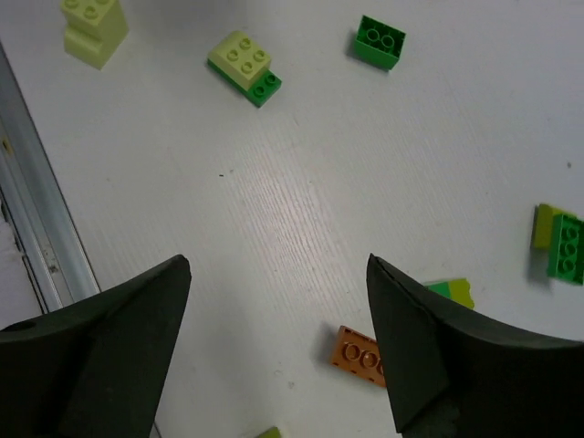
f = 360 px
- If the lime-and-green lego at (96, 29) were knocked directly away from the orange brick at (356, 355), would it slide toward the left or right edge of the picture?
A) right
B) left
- B
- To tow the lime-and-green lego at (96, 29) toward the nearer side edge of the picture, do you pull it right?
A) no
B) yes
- A
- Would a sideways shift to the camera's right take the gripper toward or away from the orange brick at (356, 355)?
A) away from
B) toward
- B
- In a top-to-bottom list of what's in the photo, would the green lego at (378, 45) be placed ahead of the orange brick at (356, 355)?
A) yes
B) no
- A
